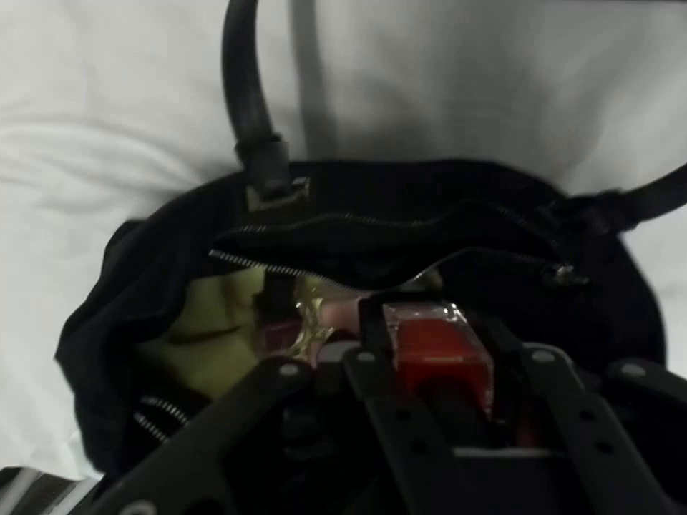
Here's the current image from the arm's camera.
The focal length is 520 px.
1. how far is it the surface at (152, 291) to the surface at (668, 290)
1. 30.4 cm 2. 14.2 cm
1. 30.4 cm
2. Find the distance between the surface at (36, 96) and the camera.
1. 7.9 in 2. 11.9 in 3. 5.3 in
2. 11.9 in
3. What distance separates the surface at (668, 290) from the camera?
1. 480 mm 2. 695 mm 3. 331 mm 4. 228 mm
3. 331 mm
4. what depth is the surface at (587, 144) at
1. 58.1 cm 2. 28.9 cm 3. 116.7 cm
2. 28.9 cm
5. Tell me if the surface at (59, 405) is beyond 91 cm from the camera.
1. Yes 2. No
2. No
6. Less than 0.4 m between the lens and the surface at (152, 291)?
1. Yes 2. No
1. Yes
